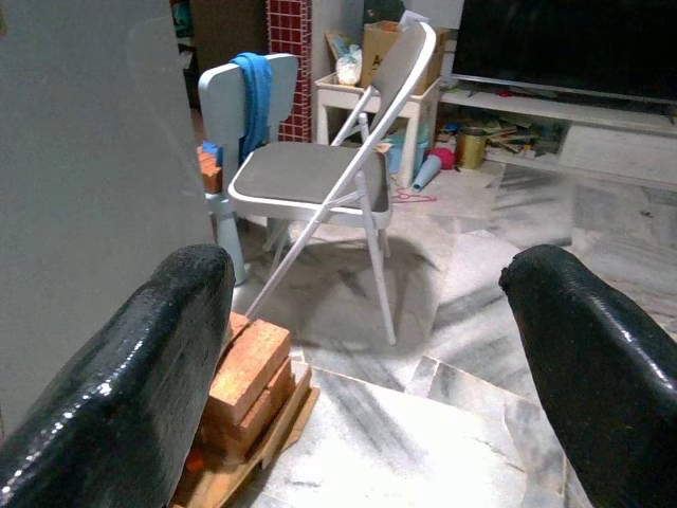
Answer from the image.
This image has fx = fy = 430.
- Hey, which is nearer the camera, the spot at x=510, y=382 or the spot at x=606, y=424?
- the spot at x=606, y=424
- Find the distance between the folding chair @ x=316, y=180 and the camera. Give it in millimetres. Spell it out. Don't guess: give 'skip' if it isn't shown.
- one thousand forty-three millimetres
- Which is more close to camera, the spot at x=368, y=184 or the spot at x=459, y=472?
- the spot at x=459, y=472
